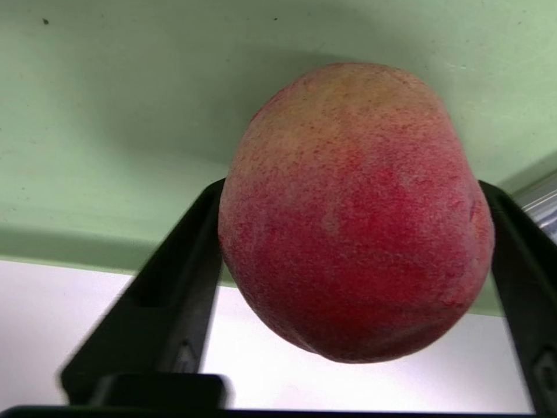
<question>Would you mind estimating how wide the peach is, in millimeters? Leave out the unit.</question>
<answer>58</answer>
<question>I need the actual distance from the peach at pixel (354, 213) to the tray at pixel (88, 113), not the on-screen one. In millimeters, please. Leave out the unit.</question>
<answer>103</answer>
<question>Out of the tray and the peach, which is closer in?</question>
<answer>peach</answer>
